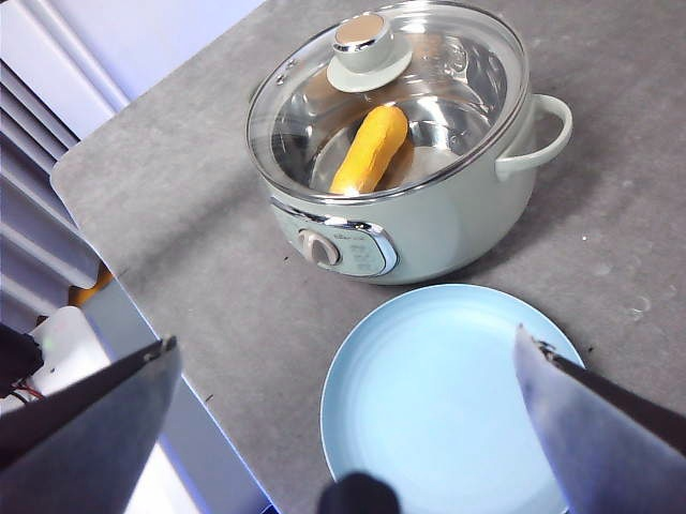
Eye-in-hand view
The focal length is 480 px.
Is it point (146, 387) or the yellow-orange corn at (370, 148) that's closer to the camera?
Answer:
Point (146, 387).
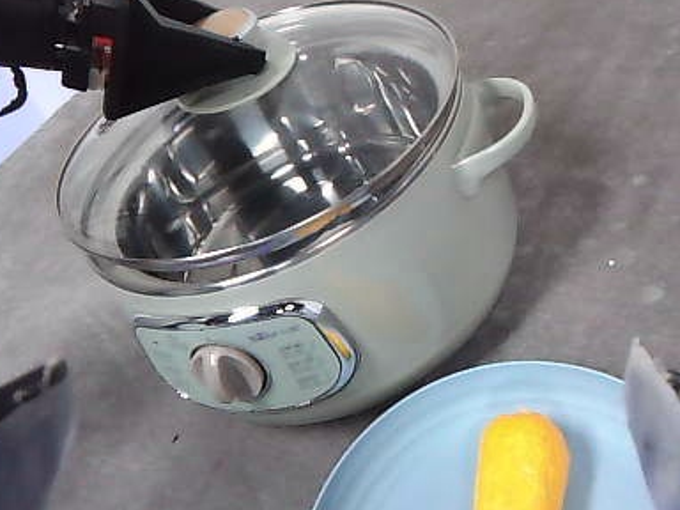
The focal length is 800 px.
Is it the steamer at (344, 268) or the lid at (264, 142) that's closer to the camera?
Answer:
The steamer.
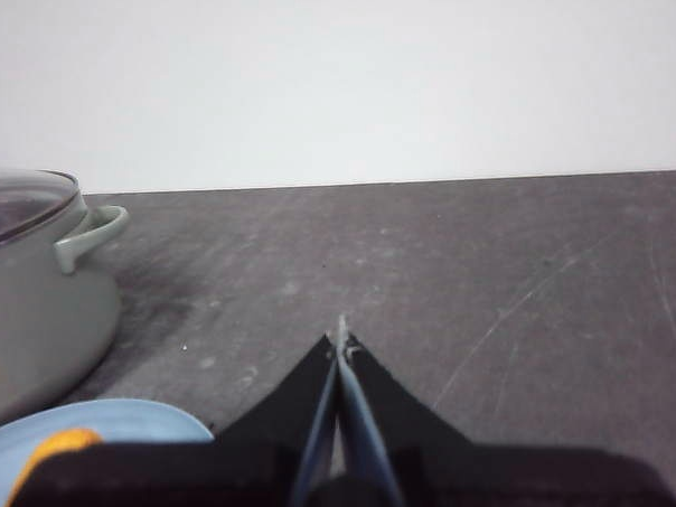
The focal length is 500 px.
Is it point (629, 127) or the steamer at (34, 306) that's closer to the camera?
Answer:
The steamer at (34, 306).
